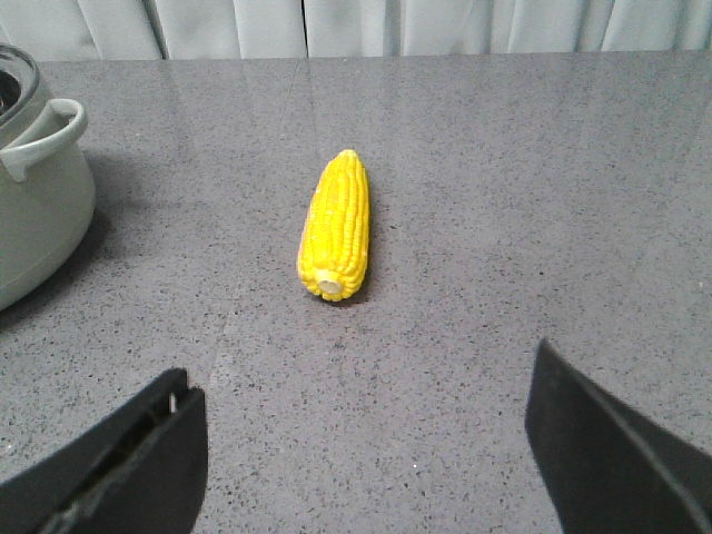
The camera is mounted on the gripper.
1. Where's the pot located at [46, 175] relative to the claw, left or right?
Left, judging by the image.
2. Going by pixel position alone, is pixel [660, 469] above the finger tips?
No.
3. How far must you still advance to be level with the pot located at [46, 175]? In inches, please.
Something like 11.3 inches.
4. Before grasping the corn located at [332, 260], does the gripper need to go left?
Yes.
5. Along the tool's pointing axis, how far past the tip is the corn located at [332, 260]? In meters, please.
0.261 meters.
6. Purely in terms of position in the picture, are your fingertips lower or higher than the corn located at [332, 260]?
The fingertips are lower in the picture.
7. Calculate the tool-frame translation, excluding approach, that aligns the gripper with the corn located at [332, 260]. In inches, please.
Shift 0.8 inches to the left and 2.7 inches down.
